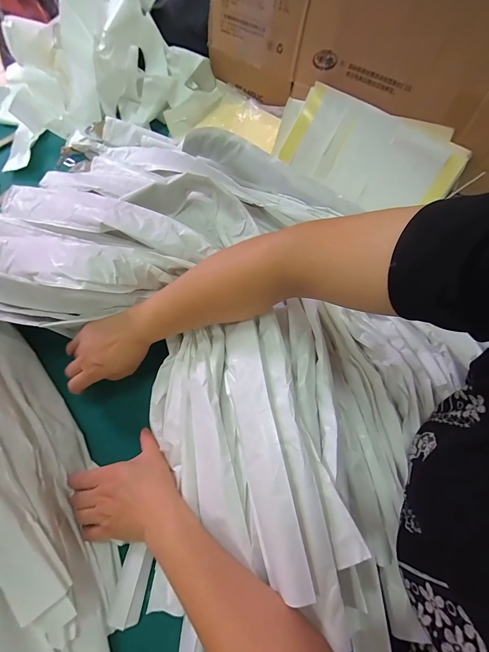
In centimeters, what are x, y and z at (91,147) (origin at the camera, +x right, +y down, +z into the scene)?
(-27.9, -32.5, 54.6)

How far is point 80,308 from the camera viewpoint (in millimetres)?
414

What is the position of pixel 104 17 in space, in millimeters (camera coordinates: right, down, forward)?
(-294, -650, 633)

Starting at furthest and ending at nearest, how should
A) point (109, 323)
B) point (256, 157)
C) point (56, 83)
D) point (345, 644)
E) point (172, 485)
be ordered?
point (56, 83), point (256, 157), point (109, 323), point (172, 485), point (345, 644)

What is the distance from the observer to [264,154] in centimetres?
49.1

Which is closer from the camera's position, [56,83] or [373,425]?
[373,425]

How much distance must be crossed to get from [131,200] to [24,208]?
0.187m

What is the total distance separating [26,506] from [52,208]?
374mm

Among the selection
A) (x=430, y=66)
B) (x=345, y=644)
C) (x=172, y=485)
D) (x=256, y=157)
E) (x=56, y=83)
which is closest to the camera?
(x=345, y=644)

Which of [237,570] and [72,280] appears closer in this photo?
[237,570]

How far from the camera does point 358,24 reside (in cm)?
66.1

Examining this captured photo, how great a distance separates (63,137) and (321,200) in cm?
59.5

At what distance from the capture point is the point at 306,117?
52.6 centimetres

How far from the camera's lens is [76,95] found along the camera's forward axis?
649 millimetres

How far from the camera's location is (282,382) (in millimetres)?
317

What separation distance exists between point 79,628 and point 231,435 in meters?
0.236

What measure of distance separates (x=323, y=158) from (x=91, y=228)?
0.426 m

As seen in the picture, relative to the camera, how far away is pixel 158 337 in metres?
0.380

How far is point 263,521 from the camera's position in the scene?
297 millimetres

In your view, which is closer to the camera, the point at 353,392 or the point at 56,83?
the point at 353,392

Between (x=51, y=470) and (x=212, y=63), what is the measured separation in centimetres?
81.5

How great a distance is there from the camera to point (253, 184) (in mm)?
509

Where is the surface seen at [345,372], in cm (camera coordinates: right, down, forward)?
(12.9, 6.0, 38.3)
